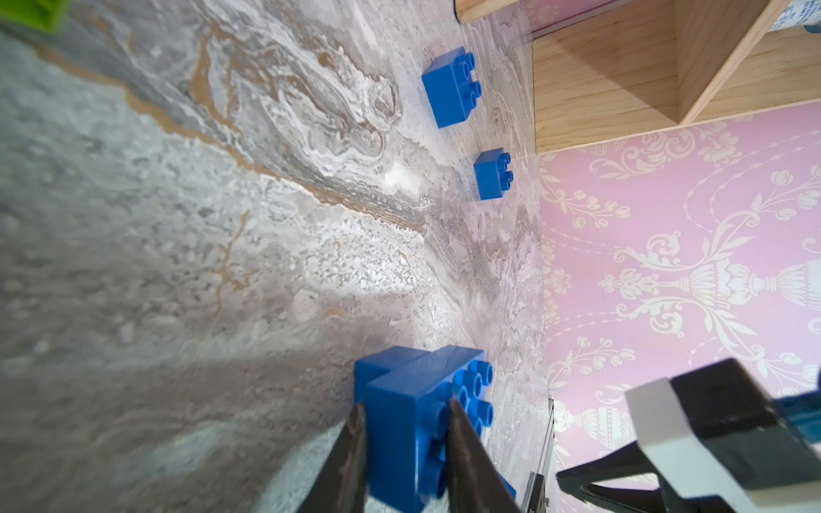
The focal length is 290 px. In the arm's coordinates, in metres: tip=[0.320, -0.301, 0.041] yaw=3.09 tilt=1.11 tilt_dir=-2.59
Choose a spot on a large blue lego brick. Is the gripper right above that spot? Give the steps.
Large blue lego brick: at (451, 89)
Where the gripper would land: (342, 395)
Offset right in the image ≈ 0.071 m
Offset up in the image ≈ 0.145 m
Image right, in the arm's axes = (cos(yaw), sin(yaw)) = (cos(3.09), sin(3.09)) = (-0.999, 0.052)
Image up, in the arm's axes = (-sin(yaw), cos(yaw)) = (-0.052, -0.999)
Move = offset right * image right + offset up * image up = 0.071 * (-0.999, 0.052) + 0.145 * (-0.052, -0.999) = (-0.078, -0.141) m
Goal = tip + move = (0.320, -0.301) + (-0.078, -0.141) = (0.242, -0.442) m
Length of the move = sqrt((-0.078)^2 + (-0.141)^2) = 0.161 m
Lined up (within 0.02 m)? 0.161 >= 0.02, so no
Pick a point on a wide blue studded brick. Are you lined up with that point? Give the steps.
Wide blue studded brick: at (420, 378)
Where the gripper would land: (342, 395)
Offset right in the image ≈ 0.003 m
Offset up in the image ≈ 0.010 m
Image right, in the arm's axes = (cos(yaw), sin(yaw)) = (cos(3.09), sin(3.09)) = (-0.999, 0.052)
Image up, in the arm's axes = (-sin(yaw), cos(yaw)) = (-0.052, -0.999)
Move = offset right * image right + offset up * image up = 0.003 * (-0.999, 0.052) + 0.010 * (-0.052, -0.999) = (-0.004, -0.010) m
Goal = tip + move = (0.320, -0.301) + (-0.004, -0.010) = (0.316, -0.311) m
Length of the move = sqrt((-0.004)^2 + (-0.010)^2) = 0.011 m
Lined up (within 0.02 m)? 0.011 < 0.02, so yes
